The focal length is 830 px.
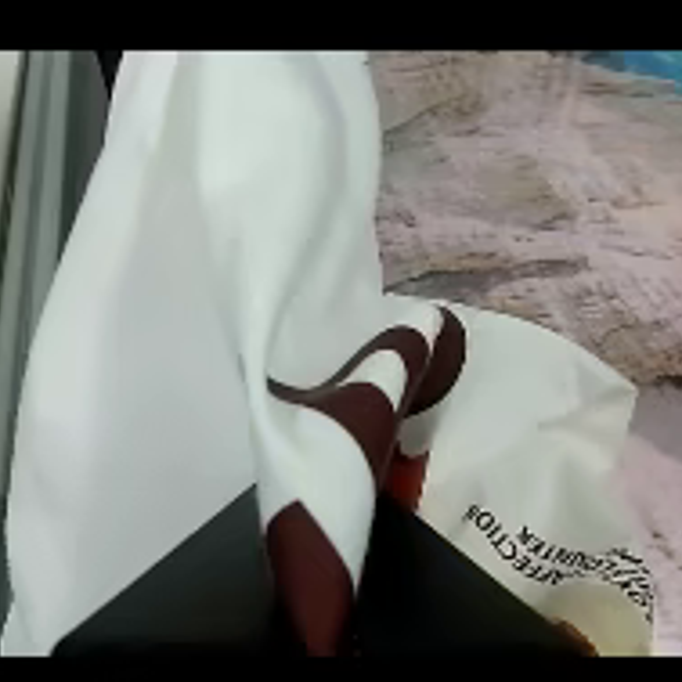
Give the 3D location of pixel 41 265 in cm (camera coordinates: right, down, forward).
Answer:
(-19.1, -4.8, 52.3)

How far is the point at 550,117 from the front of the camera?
2.201 feet

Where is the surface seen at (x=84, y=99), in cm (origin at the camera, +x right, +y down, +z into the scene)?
(-20.5, -19.3, 66.8)

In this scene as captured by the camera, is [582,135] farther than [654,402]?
Yes

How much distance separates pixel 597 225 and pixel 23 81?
1.510 ft

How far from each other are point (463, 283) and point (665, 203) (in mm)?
164

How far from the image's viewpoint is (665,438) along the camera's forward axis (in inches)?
17.35

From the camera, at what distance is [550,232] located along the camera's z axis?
565 mm

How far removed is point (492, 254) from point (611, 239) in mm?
79

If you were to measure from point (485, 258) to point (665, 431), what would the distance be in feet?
0.539

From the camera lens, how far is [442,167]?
0.621 metres

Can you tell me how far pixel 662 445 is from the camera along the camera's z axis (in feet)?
1.433

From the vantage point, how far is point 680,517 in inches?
15.98

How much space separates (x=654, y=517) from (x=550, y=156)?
31.6cm

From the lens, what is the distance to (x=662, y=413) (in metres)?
0.452

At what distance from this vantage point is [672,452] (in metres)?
0.434

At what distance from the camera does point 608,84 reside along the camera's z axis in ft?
2.298

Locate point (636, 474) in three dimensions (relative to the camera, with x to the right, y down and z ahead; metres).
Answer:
(0.151, 0.069, 0.425)

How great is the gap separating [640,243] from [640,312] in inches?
2.55
